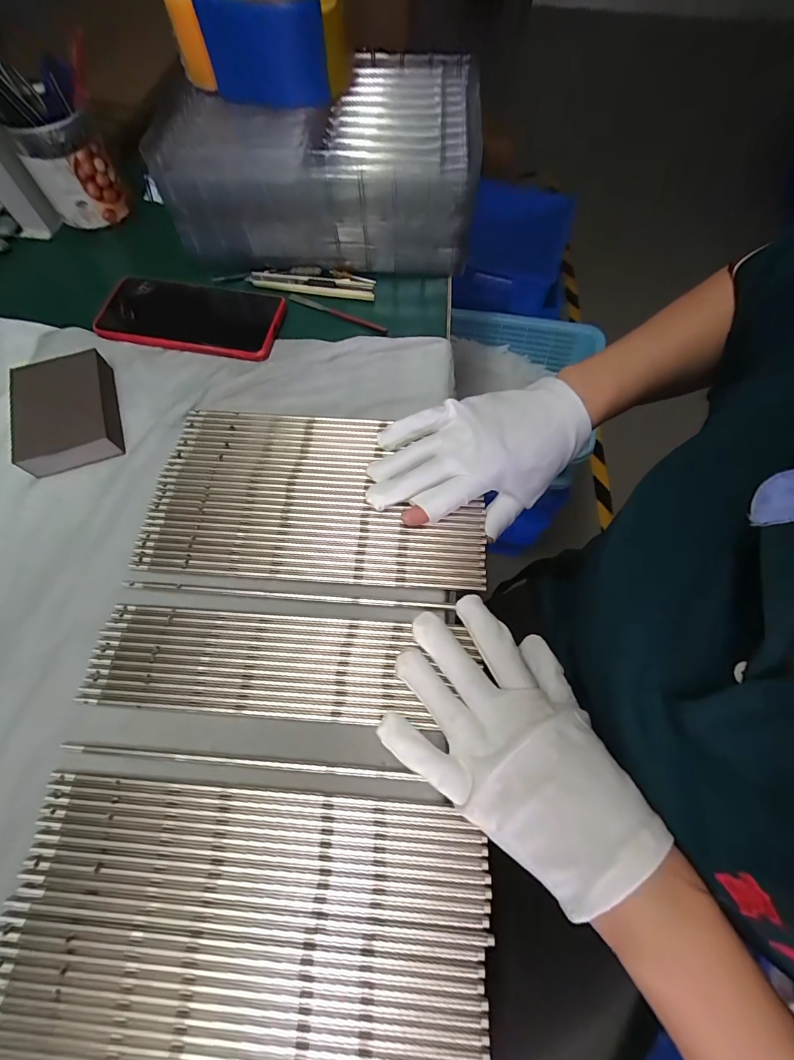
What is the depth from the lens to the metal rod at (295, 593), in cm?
28.8
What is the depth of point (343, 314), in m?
0.40
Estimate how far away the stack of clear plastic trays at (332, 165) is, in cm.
41.4
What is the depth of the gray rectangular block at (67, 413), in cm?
34.0
